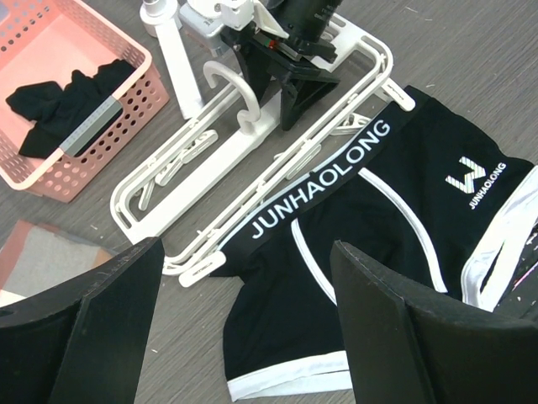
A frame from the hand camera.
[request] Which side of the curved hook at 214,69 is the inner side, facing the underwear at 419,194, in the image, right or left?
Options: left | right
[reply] right
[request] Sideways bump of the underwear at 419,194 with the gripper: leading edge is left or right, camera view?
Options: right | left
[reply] right
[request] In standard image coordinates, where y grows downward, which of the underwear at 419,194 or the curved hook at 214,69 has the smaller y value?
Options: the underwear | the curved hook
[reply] the curved hook
